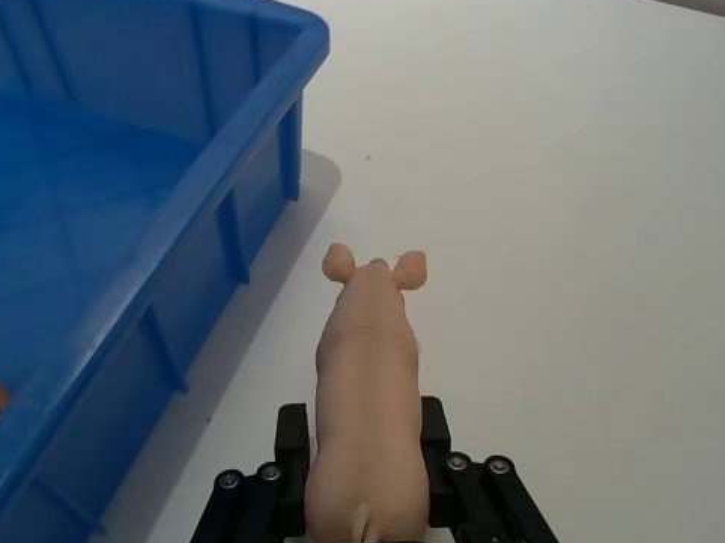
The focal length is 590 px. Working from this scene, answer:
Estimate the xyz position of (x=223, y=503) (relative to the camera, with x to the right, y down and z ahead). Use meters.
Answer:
(-0.033, 0.054, 0.137)

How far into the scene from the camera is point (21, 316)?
0.657 ft

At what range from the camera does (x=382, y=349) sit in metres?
0.160

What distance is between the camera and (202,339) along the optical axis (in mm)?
197

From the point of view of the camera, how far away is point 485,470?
14.7 centimetres

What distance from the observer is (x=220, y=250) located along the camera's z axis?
0.187 m

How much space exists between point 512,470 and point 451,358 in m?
0.065

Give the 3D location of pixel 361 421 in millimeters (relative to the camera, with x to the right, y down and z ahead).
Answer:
(0, 38, 149)

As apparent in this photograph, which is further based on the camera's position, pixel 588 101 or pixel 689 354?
pixel 588 101

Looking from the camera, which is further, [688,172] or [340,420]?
[688,172]

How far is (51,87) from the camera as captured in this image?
257 mm

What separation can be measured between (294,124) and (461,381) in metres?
0.108

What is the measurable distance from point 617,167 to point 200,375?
21.0 centimetres

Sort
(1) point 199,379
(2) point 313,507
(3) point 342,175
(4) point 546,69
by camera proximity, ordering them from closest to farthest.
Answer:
(2) point 313,507 < (1) point 199,379 < (3) point 342,175 < (4) point 546,69

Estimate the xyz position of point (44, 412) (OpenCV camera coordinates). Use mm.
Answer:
(-60, 27, 110)

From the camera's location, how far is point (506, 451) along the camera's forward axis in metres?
0.190

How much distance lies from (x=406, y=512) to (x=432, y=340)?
0.264ft

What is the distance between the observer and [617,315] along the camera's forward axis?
0.748 ft

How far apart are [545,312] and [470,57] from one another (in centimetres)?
16.4

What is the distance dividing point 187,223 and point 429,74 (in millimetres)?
205

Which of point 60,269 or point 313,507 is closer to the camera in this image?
point 313,507

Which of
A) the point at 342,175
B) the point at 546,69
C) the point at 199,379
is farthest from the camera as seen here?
the point at 546,69

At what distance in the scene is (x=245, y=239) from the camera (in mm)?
206
